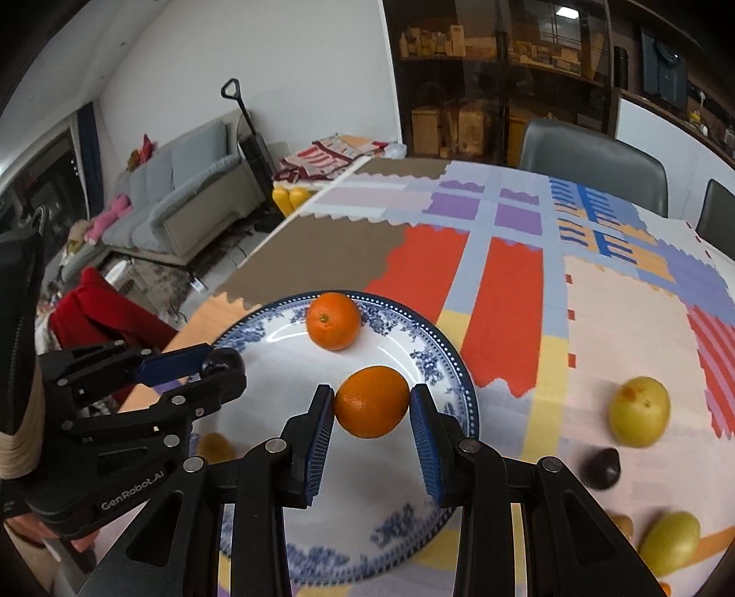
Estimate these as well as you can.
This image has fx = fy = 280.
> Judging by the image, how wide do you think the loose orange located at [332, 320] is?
About 4.0 cm.
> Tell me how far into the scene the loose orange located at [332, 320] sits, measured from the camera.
About 19.0 cm.
